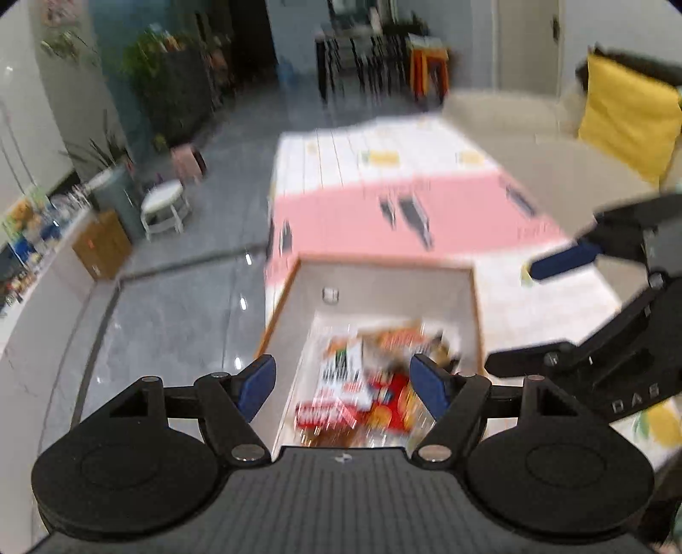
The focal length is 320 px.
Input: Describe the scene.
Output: A black gripper with blue-tipped fingers reaches over an open box of packaged items on a table with a pink and white covering. Another black gripper with blue tips comes in from the right. Behind the table is a home interior with a pale sofa, a shiny grey floor, plants, and a dining area at the back.
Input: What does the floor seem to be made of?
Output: It seems to be made of shiny grey tiles.
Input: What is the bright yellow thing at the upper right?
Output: A cushion
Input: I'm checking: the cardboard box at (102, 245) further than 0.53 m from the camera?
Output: yep
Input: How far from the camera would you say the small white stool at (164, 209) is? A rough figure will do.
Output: Estimated at 1.4 m.
